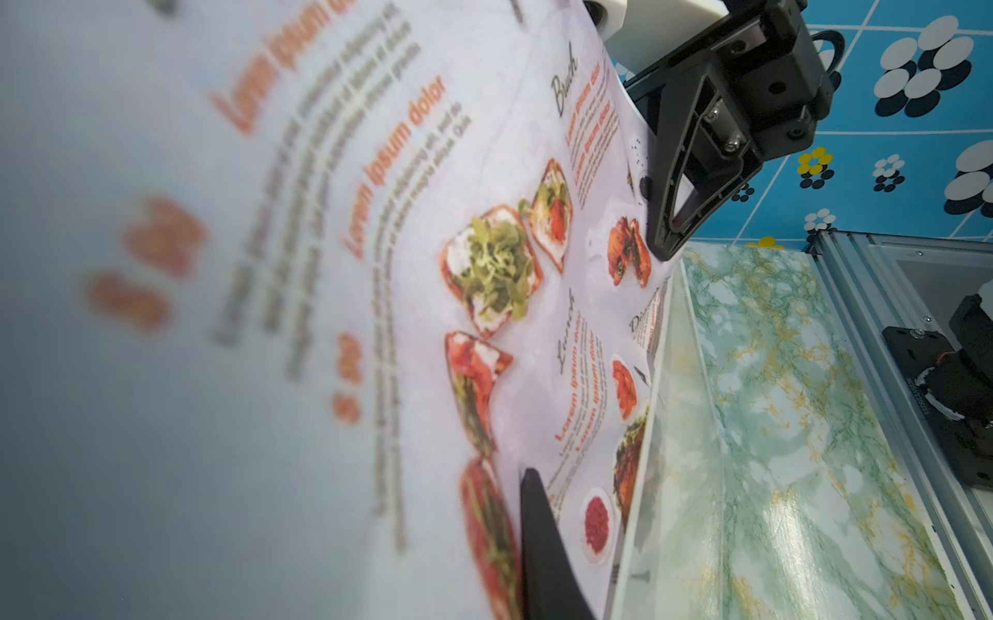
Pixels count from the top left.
Operator: Based on this wrist cam shot, is the menu near [339, 280] left of where the TCP is now?
Robot: Yep
Operator: camera view, up or down, to get the fingers pointed at the menu near [339, 280]
Robot: Up
Operator: What distance is the menu near [339, 280] from the camera at?
Robot: 0.057 metres
